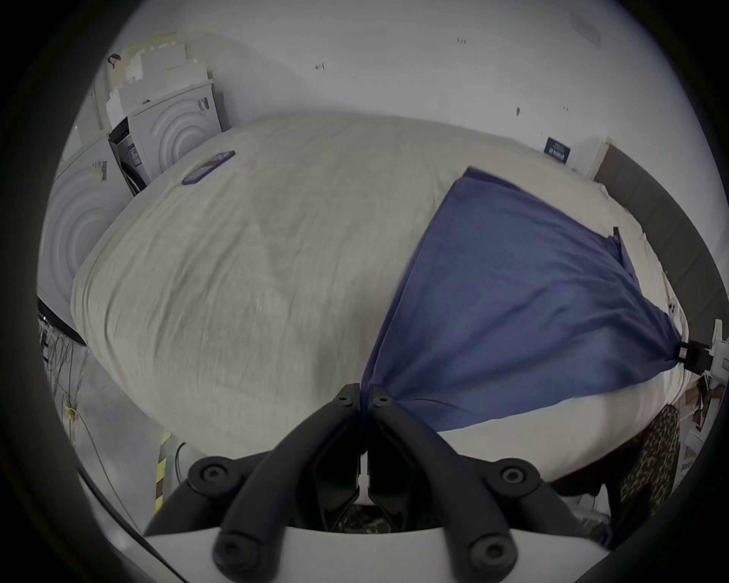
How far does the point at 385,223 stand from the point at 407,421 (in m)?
0.236

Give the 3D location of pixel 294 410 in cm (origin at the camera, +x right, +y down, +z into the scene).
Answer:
(-5.6, 9.3, 14.7)

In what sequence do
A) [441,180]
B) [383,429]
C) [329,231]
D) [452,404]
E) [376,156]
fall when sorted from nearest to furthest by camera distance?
[383,429] → [452,404] → [329,231] → [441,180] → [376,156]

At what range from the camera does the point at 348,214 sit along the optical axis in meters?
0.272

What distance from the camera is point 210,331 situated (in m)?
0.178

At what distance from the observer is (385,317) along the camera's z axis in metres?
0.191

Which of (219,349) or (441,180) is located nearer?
(219,349)

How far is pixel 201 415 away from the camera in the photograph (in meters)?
0.134

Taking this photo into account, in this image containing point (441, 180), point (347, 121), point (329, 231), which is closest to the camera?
point (329, 231)

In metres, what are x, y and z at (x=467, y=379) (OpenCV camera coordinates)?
(0.084, 0.072, 0.156)

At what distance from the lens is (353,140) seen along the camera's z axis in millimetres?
453

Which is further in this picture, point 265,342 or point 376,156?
point 376,156

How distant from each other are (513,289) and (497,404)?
12.8 cm

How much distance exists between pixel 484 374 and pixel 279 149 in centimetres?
60.0

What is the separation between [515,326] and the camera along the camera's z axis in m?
0.182

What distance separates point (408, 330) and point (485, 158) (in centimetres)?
55.8

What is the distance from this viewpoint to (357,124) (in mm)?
577

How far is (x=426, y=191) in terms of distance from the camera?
0.311 m

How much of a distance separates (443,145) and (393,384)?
60.7cm

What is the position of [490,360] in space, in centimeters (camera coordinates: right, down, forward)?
(11.2, 6.1, 16.5)

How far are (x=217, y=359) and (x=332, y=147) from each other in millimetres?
477

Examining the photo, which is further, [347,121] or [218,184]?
[347,121]

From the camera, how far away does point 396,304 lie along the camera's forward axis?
7.79 inches
